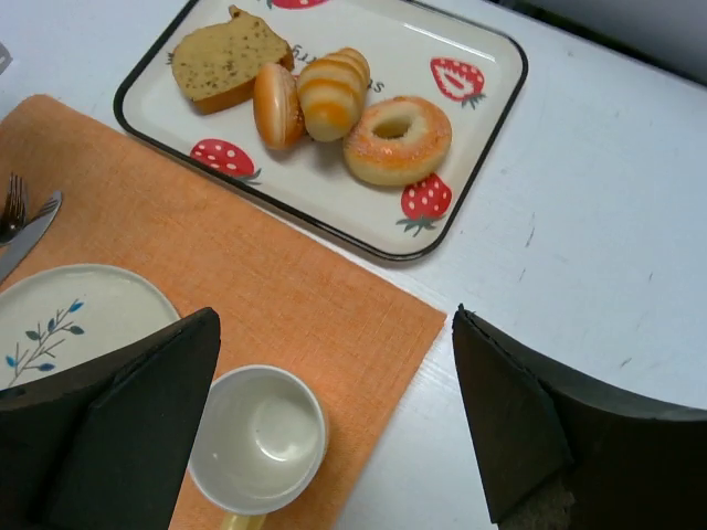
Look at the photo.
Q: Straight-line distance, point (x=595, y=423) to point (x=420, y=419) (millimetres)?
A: Just about 285 mm.
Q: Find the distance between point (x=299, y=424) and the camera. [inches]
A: Looks like 12.8 in.
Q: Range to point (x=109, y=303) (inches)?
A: Point (x=109, y=303) sits about 14.5 in away.
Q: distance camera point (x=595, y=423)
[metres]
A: Maybe 0.065 m.
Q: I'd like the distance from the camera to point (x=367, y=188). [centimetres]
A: About 39.8 cm.
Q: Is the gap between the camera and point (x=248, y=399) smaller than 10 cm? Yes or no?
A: no
